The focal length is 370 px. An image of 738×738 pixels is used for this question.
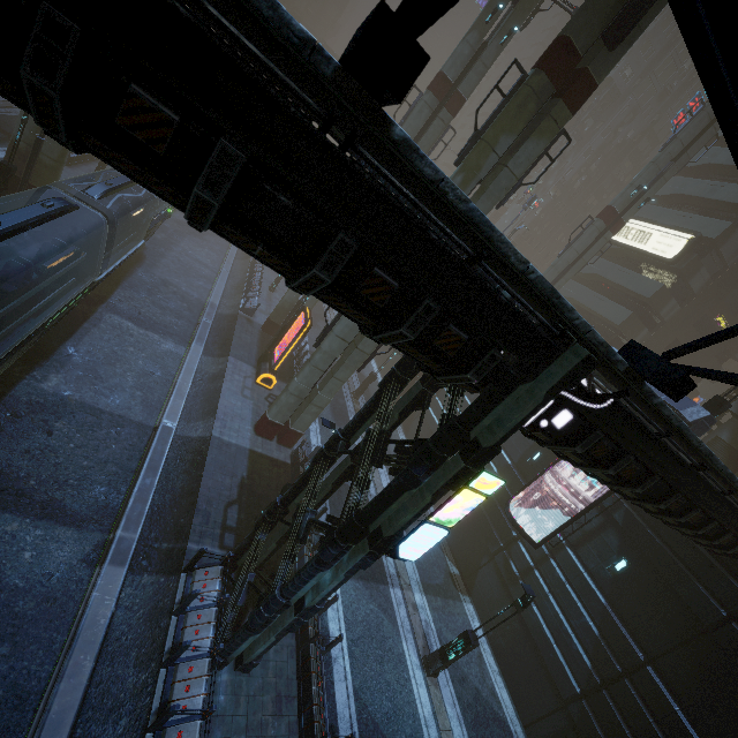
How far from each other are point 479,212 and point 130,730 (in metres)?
12.7

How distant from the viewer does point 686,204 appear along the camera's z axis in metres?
33.3

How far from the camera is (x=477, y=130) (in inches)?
509

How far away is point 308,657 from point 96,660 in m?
5.51

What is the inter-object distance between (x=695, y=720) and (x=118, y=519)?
64.5 feet

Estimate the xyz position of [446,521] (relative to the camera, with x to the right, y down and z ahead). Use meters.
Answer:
(1.76, 3.46, 8.36)

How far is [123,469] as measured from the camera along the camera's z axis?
44.7ft

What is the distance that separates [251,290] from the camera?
30.1m

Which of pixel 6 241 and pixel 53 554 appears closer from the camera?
pixel 53 554

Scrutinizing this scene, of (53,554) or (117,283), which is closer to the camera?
(53,554)

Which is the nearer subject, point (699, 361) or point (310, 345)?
point (310, 345)

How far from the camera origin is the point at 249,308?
27.0 meters

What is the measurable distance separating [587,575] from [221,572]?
577 inches

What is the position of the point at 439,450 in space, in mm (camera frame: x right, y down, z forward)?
(1306, 1497, 6793)

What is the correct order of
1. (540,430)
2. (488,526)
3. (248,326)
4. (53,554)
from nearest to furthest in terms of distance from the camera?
(540,430), (53,554), (488,526), (248,326)

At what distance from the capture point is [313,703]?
1016 centimetres

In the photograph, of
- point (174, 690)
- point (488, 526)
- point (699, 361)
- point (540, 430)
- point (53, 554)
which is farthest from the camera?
point (699, 361)

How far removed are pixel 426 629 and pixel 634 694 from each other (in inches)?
294

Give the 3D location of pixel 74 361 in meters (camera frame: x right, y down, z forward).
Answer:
(-12.59, -0.32, 15.77)

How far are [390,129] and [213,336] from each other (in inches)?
929

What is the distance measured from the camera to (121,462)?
1375 cm

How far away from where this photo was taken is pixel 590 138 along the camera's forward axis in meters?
49.4

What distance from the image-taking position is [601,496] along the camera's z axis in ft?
52.9
